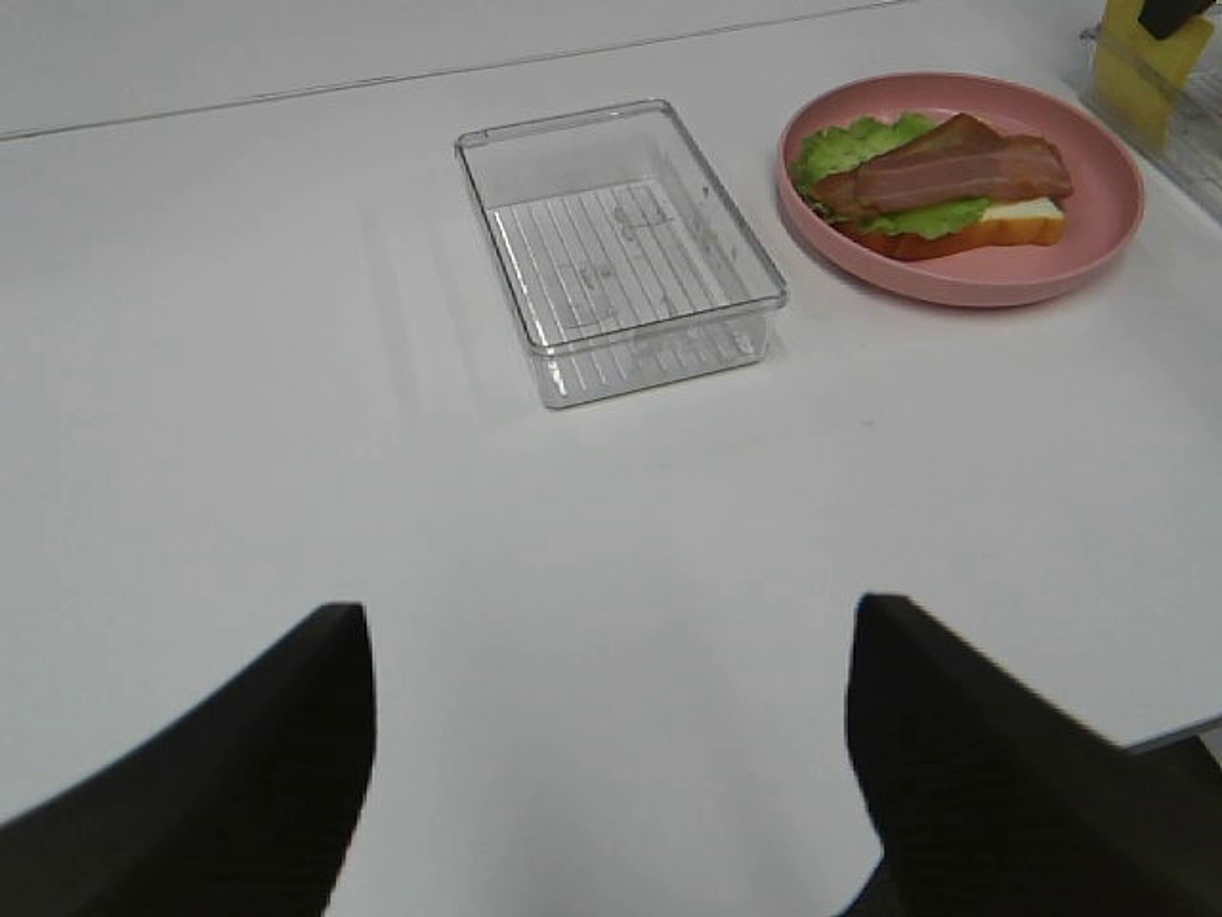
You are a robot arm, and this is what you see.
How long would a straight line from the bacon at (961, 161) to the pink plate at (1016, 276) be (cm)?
7.4 centimeters
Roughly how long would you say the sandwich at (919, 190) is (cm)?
15.9 centimeters
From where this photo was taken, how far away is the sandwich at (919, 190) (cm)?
53.7 centimeters
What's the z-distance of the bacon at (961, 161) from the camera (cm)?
54.7 centimeters
